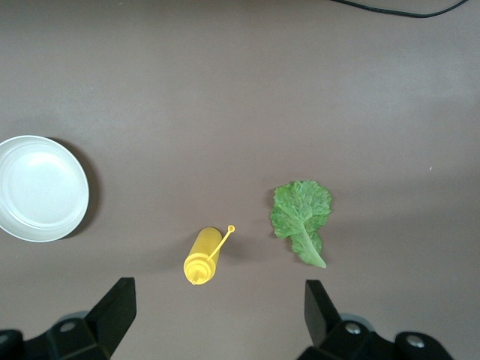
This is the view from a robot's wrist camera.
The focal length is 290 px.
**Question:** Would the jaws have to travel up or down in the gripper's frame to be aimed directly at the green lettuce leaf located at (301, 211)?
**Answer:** Move down.

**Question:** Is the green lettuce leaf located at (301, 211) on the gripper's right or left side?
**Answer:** Right for the green lettuce leaf located at (301, 211).

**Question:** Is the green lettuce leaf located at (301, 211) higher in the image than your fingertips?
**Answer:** Yes.

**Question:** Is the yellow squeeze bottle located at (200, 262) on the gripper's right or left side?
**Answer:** Left for the yellow squeeze bottle located at (200, 262).

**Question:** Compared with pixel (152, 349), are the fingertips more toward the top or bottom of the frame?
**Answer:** The fingertips are closer to the top edge than pixel (152, 349).

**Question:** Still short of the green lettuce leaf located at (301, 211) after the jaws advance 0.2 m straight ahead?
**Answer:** Yes.

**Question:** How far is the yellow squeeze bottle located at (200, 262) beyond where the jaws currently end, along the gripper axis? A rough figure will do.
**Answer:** Around 25 cm forward.

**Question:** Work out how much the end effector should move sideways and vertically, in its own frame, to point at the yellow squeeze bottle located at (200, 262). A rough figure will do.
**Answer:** You'd move 5 cm left and 9 cm down.

